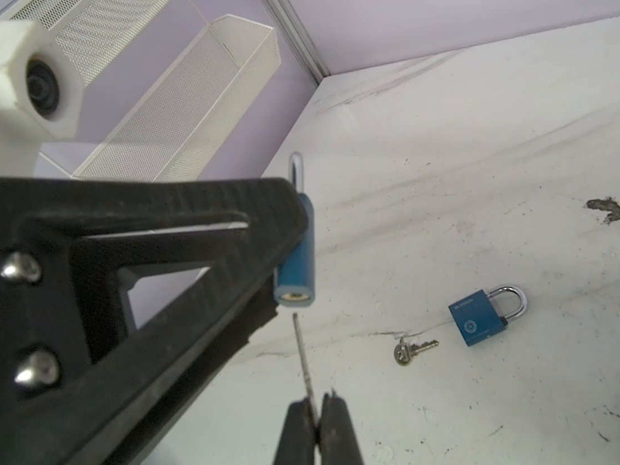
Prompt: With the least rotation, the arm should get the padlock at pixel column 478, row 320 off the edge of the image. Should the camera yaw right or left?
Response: Left.

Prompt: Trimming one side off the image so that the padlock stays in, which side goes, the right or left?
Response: Left.

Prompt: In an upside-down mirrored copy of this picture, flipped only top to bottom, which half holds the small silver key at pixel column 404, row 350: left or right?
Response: Right.

